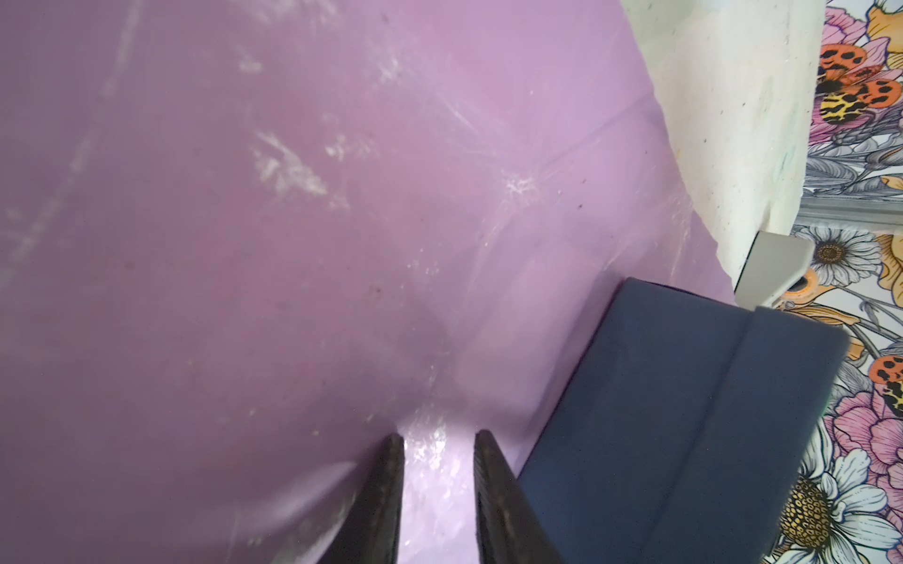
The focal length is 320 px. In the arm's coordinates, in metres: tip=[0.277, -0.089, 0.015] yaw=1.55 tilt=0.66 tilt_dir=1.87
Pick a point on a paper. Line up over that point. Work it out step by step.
Paper: pixel (293, 245)
Going straight down, the gripper lands at: (420, 435)
Offset right in the picture ≈ -0.031 m
Offset up in the picture ≈ 0.061 m
Picture right, in the arm's axes = (cos(yaw), sin(yaw)) = (cos(1.55), sin(1.55)) = (0.021, 1.000)
Picture up, in the arm's axes = (-sin(yaw), cos(yaw)) = (-1.000, 0.021)
Move = offset right * picture right + offset up * picture up = -0.031 * (0.021, 1.000) + 0.061 * (-1.000, 0.021) = (-0.062, -0.030) m
New position = tip + move = (0.277, -0.089) + (-0.062, -0.030) = (0.215, -0.119) m
Distance to move = sqrt((-0.062)^2 + (-0.030)^2) = 0.069 m
Lined up already (within 0.02 m)? 0.069 >= 0.02, so no
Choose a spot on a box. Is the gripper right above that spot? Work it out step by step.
Box: pixel (685, 415)
Going straight down, the gripper lands at: (420, 435)
Offset right in the picture ≈ 0.086 m
Offset up in the picture ≈ -0.004 m
Picture right, in the arm's axes = (cos(yaw), sin(yaw)) = (cos(1.55), sin(1.55)) = (0.021, 1.000)
Picture up, in the arm's axes = (-sin(yaw), cos(yaw)) = (-1.000, 0.021)
Move = offset right * picture right + offset up * picture up = 0.086 * (0.021, 1.000) + (-0.004) * (-1.000, 0.021) = (0.006, 0.086) m
New position = tip + move = (0.277, -0.089) + (0.006, 0.086) = (0.283, -0.003) m
Distance to move = sqrt(0.006^2 + 0.086^2) = 0.086 m
Lined up (within 0.02 m)? 0.086 >= 0.02, so no
